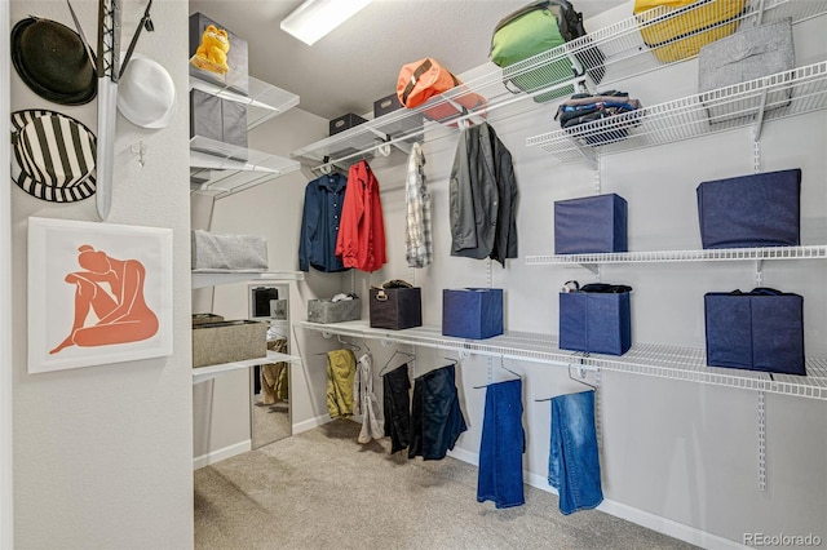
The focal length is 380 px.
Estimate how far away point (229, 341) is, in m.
1.831
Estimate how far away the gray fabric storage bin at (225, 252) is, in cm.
168.8
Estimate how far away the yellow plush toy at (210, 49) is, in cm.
166.0
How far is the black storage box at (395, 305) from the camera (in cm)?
258.4
